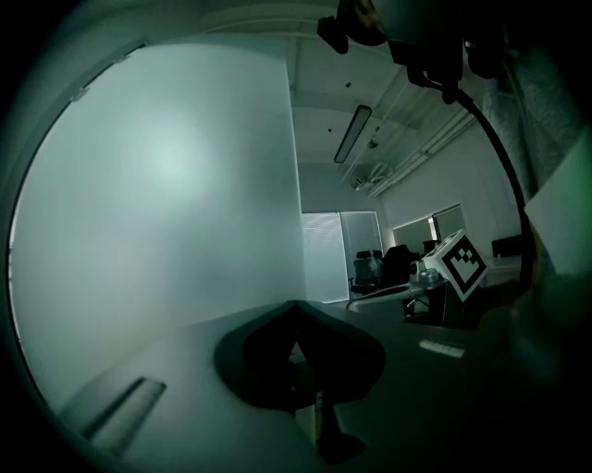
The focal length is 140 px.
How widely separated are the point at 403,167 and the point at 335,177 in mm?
1694

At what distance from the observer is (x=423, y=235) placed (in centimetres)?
251.2

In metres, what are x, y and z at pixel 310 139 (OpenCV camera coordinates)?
(0.324, -2.124, 2.774)

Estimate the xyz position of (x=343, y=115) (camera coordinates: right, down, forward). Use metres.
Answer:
(0.912, -2.286, 2.104)

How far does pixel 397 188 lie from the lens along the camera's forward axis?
115.94 inches

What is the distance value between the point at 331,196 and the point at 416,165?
2.100 m

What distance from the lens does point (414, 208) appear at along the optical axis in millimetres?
2576

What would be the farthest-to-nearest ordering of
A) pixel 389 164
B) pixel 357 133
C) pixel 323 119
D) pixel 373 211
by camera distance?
1. pixel 373 211
2. pixel 389 164
3. pixel 323 119
4. pixel 357 133

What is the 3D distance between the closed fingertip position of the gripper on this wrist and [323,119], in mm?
3171

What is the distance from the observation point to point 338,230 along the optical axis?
326.2cm

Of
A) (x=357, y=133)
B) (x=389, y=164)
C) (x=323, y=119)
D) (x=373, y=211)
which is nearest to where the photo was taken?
(x=357, y=133)

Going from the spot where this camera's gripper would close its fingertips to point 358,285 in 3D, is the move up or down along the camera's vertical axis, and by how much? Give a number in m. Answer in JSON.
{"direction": "down", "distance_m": 0.992}

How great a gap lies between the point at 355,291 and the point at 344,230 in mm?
1471

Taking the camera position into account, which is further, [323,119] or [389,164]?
[389,164]

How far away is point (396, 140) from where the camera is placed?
238.9 cm

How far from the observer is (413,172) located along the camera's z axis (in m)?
2.401

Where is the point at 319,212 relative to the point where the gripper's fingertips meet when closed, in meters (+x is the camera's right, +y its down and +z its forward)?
(0.560, -0.586, 3.177)

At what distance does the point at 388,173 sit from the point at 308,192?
2.047 meters

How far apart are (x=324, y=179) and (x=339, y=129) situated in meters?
1.278

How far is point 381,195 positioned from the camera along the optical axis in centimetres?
349.7

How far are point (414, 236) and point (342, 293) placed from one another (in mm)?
2206

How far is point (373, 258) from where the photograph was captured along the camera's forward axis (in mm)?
2539

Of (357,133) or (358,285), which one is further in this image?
(358,285)

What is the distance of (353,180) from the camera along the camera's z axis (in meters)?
3.458

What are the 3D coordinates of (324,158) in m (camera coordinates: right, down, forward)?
(0.739, -1.987, 3.344)

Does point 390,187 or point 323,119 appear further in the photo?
point 390,187
